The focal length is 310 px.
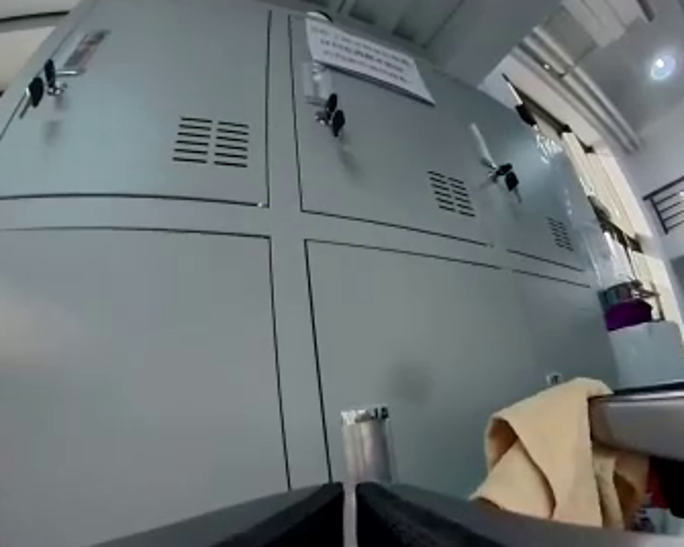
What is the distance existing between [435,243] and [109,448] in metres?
0.340

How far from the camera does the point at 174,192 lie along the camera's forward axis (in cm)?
23.4

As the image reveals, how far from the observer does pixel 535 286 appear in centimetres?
39.8

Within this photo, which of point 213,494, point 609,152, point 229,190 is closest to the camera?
point 213,494

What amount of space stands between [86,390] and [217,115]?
268 mm

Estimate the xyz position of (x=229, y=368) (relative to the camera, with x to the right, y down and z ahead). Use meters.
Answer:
(-0.077, 0.062, 0.194)

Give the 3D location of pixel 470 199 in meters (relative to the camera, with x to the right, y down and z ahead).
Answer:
(0.174, -0.106, 0.408)

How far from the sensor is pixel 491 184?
45.5cm

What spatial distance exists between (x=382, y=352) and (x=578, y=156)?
224.75 inches

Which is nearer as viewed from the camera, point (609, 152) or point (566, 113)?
point (566, 113)

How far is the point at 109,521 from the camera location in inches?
4.71

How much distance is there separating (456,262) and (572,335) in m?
0.252

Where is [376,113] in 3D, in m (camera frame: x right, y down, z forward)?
(0.045, -0.215, 0.401)

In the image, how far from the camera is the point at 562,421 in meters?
0.117

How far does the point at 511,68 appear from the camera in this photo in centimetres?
381.6

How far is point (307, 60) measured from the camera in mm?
396

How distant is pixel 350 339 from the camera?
0.241 meters

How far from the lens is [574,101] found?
434.6 cm

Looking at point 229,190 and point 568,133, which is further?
point 568,133

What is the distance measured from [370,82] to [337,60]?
5.7cm

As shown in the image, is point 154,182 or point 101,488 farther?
point 154,182

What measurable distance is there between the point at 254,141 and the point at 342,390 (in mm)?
244

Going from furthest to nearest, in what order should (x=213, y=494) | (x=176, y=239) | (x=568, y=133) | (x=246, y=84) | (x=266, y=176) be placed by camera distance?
1. (x=568, y=133)
2. (x=246, y=84)
3. (x=266, y=176)
4. (x=176, y=239)
5. (x=213, y=494)
